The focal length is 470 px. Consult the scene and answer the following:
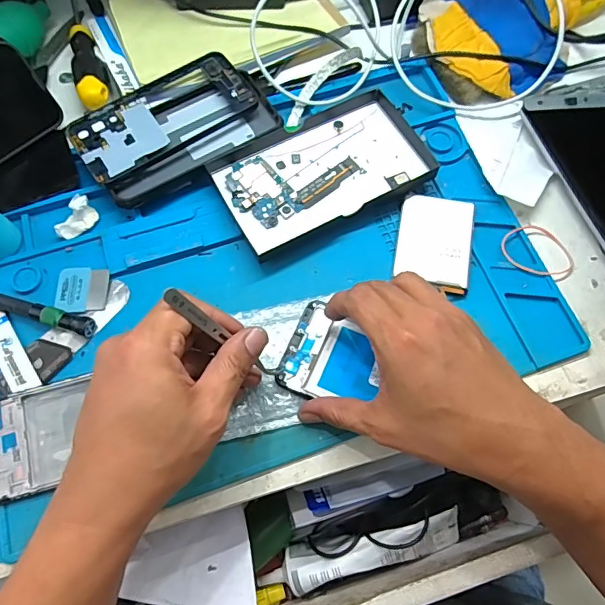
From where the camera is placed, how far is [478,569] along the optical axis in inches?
13.05

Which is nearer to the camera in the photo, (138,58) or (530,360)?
(530,360)

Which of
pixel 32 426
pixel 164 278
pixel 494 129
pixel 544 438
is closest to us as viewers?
pixel 544 438

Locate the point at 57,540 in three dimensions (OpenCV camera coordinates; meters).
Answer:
(-0.125, 0.121, 0.237)

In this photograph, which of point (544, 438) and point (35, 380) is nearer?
point (544, 438)

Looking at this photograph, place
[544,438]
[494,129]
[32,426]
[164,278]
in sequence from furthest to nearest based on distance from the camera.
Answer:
[494,129] > [164,278] > [32,426] > [544,438]

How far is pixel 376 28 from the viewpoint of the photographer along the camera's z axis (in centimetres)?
45.9

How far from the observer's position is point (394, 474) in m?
0.38

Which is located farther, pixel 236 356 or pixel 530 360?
pixel 530 360

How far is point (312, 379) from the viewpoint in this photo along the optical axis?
349 millimetres

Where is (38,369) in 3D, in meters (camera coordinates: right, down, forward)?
(-0.201, 0.051, 0.356)

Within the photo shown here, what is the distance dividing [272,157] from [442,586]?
36.5 cm

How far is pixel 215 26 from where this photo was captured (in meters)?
0.49

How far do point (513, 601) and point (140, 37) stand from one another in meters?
0.67

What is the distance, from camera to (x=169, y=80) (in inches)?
17.16

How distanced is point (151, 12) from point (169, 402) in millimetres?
436

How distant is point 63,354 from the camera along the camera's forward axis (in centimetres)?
36.3

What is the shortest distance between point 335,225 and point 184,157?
147 millimetres

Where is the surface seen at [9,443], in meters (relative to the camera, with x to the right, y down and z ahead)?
(-0.210, 0.101, 0.334)

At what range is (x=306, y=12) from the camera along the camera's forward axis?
48.1cm

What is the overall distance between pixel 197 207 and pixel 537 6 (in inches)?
15.70

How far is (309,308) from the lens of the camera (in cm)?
36.8
